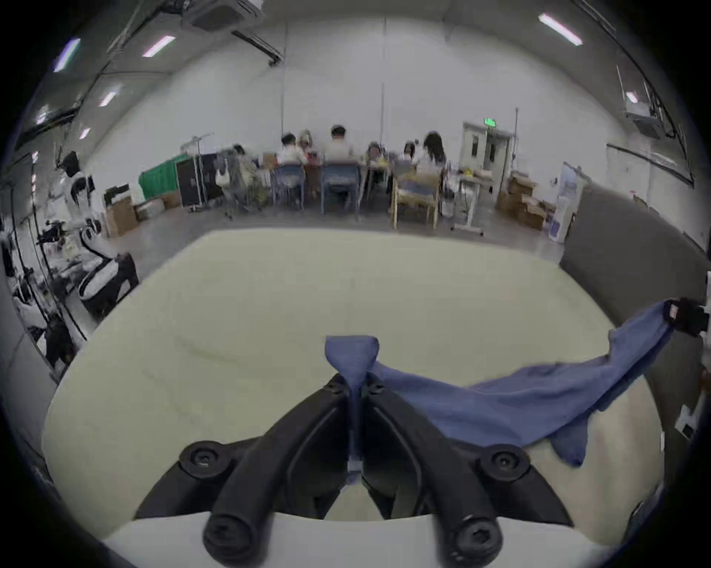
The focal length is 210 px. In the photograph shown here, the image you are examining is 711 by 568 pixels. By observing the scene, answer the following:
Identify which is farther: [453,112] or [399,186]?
[453,112]

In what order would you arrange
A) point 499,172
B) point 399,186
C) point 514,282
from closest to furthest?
point 514,282, point 399,186, point 499,172

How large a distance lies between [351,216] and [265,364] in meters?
2.82

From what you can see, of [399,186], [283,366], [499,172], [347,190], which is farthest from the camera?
[499,172]

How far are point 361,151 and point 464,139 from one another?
275.5cm

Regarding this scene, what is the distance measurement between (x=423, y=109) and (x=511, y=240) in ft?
12.79

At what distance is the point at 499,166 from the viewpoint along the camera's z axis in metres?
4.46

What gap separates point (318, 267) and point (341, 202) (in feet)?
9.12

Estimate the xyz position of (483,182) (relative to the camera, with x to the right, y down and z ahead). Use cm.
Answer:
(161.0, -130.4, 214.2)

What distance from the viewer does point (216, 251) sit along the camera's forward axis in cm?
77.6

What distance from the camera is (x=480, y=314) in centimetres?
48.8

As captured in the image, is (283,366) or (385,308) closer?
(283,366)

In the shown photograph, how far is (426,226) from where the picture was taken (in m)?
2.74

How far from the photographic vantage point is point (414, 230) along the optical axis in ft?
8.24

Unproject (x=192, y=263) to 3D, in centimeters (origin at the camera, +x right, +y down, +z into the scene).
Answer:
(-67.2, -9.1, 69.4)

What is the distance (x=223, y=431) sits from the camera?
237 mm

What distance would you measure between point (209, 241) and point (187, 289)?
1.495 feet

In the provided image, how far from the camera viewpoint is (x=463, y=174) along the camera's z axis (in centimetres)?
238.7

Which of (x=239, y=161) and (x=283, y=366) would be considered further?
(x=239, y=161)

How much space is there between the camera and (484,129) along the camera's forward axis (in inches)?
150.78

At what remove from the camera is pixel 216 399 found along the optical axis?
282 millimetres

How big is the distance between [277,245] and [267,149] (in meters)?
5.73

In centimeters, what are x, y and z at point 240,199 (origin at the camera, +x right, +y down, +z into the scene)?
(-194.5, -145.2, 303.7)
